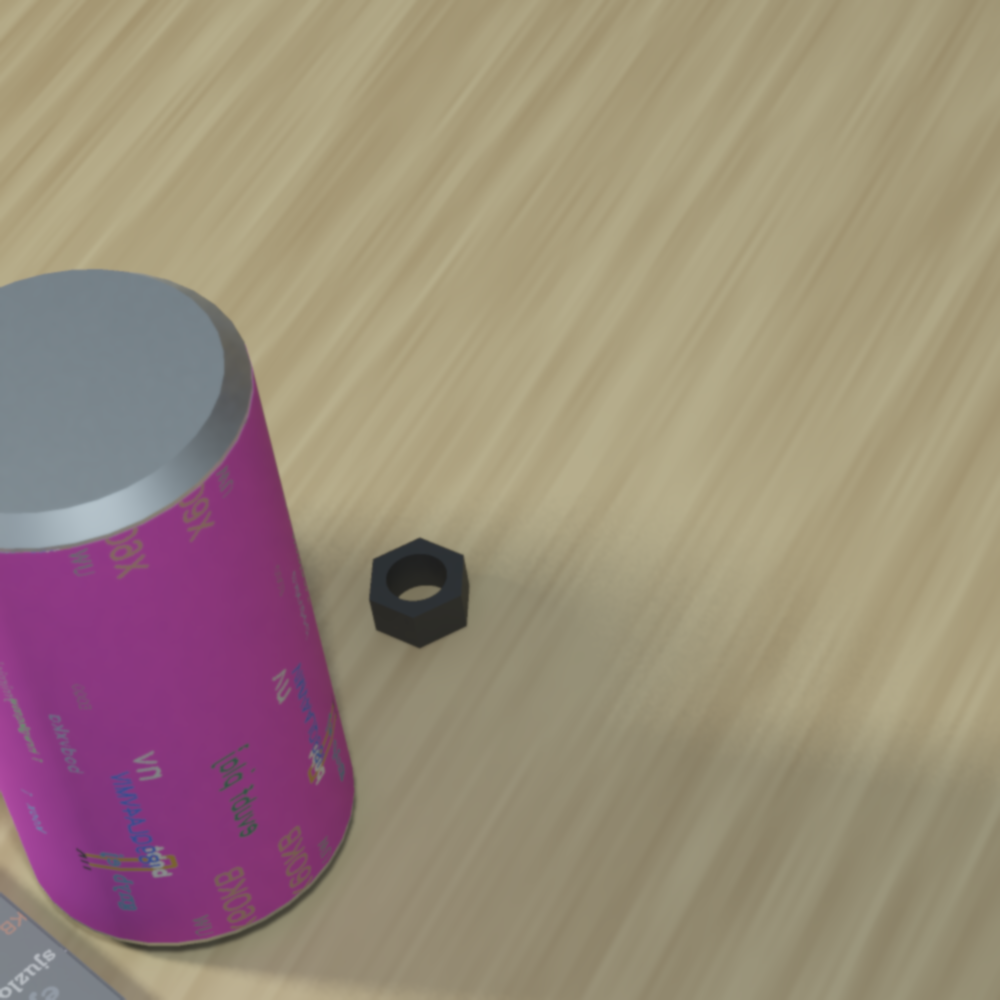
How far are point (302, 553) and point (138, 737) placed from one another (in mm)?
122

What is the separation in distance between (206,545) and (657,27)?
29.1 centimetres

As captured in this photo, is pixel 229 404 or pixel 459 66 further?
pixel 459 66

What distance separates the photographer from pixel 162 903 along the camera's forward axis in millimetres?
543

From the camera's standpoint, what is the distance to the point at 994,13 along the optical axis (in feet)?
2.364

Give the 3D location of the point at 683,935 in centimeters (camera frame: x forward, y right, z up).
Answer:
(54.7, 3.4, -8.2)

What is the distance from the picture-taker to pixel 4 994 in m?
0.543

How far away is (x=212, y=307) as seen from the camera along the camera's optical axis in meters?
0.503

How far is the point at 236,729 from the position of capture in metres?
0.517

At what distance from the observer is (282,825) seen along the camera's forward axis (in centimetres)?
54.2

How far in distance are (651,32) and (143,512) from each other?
301 millimetres

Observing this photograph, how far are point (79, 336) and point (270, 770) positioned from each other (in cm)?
8.9

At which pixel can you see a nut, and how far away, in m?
(413, 573), 0.611 m

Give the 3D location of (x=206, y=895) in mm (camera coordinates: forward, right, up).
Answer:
(543, -55, -74)

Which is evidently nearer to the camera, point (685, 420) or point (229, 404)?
point (229, 404)

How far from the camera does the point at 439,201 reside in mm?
697

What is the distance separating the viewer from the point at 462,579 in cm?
60.1

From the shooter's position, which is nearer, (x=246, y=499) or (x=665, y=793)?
(x=246, y=499)
